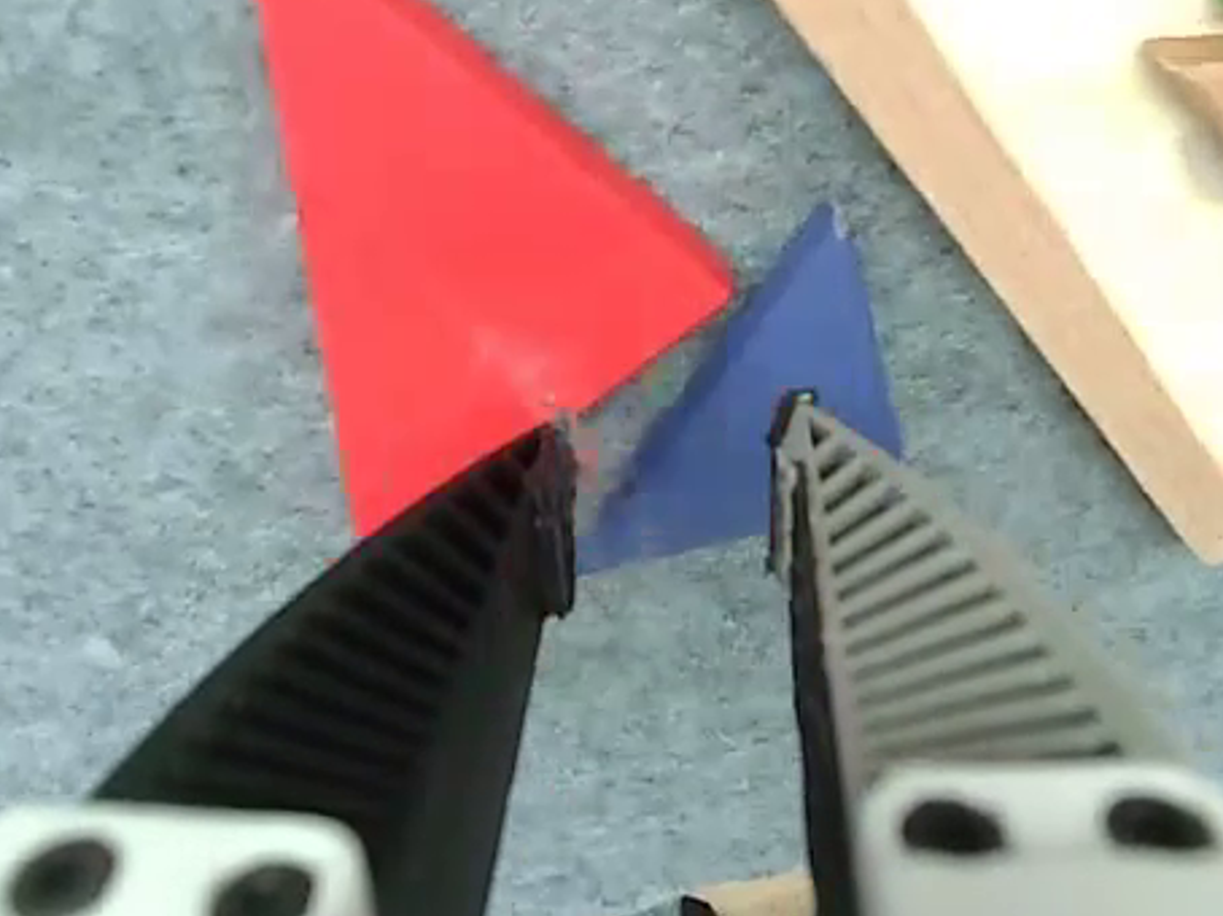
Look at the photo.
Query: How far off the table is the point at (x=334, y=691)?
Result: Roughly 6.6 cm
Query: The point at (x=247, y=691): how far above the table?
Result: Roughly 6.7 cm
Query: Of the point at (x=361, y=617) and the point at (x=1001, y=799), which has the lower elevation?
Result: The point at (x=361, y=617)
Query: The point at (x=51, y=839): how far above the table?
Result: Roughly 8.2 cm
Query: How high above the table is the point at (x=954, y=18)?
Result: Roughly 0.0 cm
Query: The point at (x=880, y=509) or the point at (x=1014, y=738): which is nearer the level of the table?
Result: The point at (x=880, y=509)
